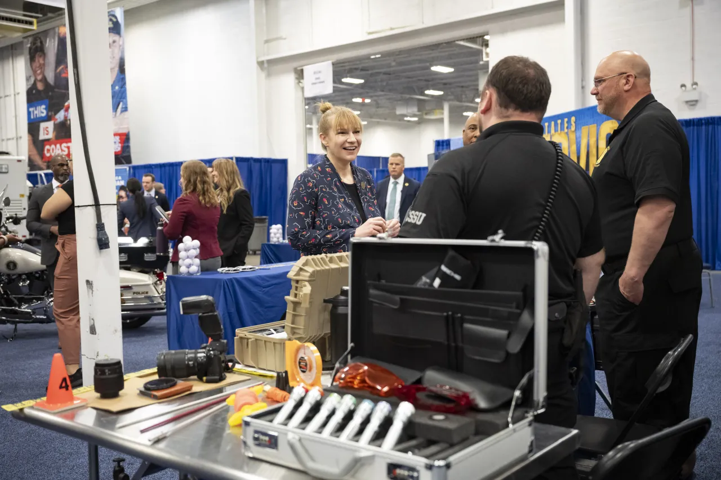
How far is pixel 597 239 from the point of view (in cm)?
160

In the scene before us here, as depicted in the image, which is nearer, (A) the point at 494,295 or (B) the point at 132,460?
(A) the point at 494,295

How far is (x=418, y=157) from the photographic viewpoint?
24188mm

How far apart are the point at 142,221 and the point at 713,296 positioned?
6.77 metres

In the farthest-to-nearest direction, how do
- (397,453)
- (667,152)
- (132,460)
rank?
(132,460), (667,152), (397,453)

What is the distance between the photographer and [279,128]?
11836 mm

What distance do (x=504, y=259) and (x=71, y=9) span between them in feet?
8.87

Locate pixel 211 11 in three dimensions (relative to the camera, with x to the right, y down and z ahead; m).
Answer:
(-2.69, -4.13, 12.09)

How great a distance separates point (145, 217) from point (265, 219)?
5.21 feet

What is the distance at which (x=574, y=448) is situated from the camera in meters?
1.27

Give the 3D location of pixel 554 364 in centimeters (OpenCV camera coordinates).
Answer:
(42, 27, 144)

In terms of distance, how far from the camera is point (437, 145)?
11.0m

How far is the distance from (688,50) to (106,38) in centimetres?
641

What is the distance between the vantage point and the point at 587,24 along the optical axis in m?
8.00

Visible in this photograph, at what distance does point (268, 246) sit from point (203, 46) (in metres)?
6.54

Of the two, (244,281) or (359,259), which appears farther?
(244,281)

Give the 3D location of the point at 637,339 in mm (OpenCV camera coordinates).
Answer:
(942, 339, 2277)

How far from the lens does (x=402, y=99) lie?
68.3 ft

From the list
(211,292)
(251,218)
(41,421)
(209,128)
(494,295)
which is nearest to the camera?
(494,295)

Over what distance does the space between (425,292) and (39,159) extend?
47.5 feet

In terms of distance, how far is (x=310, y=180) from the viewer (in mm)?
2482

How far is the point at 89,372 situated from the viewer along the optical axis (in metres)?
3.37
